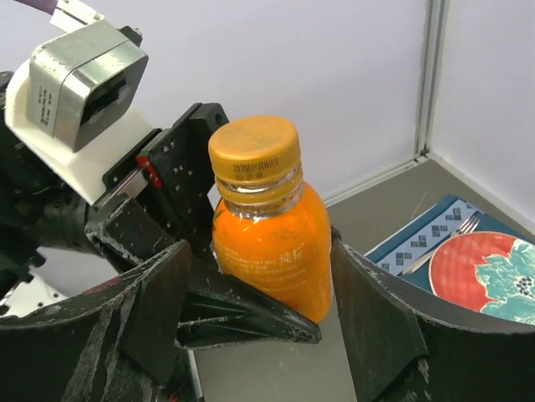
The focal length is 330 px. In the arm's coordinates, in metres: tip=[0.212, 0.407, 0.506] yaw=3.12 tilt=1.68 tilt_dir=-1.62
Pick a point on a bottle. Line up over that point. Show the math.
Bottle: at (272, 226)
Spot straight below the gripper: (259, 248)
Error right in the picture ≈ 0.007 m
Error up in the picture ≈ 0.004 m
Picture right, in the arm's axes = (cos(yaw), sin(yaw)) = (cos(3.12), sin(3.12)) = (-1.000, 0.022)
Picture up, in the arm's axes = (-sin(yaw), cos(yaw)) = (-0.022, -1.000)
Move = error right × picture right + error up × picture up = 0.007 × (-1.000, 0.022) + 0.004 × (-0.022, -1.000) = (-0.007, -0.004) m
Target = tip + move = (0.212, 0.407) + (-0.007, -0.004) = (0.205, 0.403) m
Distance to move = √((-0.007)² + (-0.004)²) = 0.008 m
Lined up already (within 0.02 m)? 0.008 < 0.02, so yes
